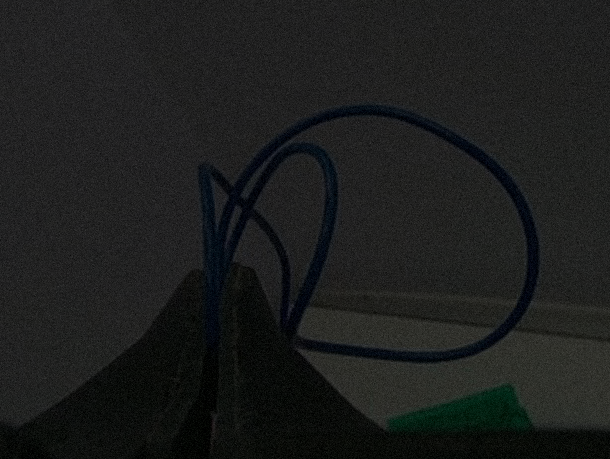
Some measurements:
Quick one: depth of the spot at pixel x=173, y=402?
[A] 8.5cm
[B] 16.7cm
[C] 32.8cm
A

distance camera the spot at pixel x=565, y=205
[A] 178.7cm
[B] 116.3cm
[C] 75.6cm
C

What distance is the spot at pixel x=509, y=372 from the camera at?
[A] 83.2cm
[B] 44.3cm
A

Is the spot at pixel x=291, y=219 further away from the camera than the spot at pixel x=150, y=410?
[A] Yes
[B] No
A

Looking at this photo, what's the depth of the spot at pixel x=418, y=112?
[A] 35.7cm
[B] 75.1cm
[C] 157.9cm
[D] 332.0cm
B

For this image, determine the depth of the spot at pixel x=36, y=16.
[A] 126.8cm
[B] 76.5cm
B

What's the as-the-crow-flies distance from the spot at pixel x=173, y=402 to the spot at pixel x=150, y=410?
0.4cm

